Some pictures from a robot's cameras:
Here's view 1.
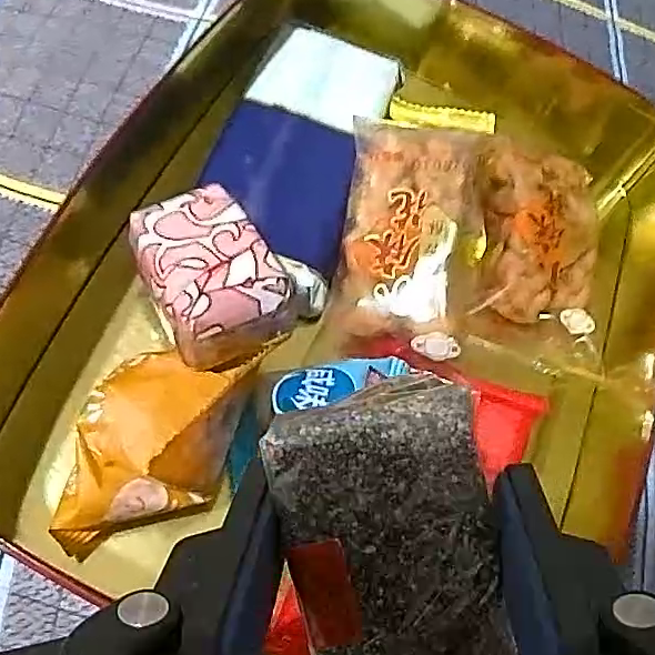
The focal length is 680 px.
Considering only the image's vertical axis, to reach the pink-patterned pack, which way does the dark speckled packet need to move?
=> up
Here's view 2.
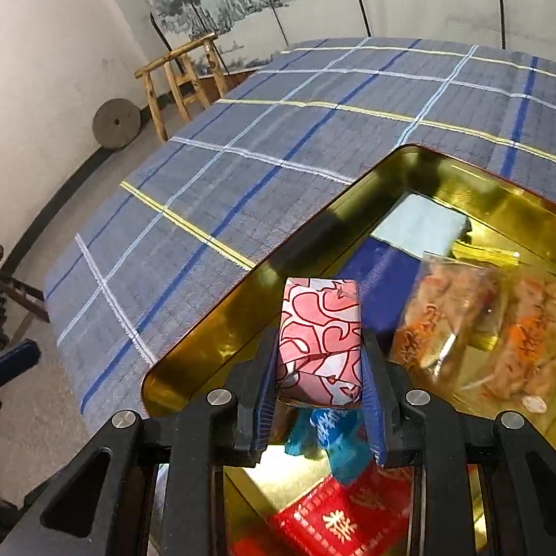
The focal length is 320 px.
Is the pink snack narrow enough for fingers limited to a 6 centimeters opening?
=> yes
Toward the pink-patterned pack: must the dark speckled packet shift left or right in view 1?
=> left
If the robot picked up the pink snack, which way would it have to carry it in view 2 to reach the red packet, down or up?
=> down
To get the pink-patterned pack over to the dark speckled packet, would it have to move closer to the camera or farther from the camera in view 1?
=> closer
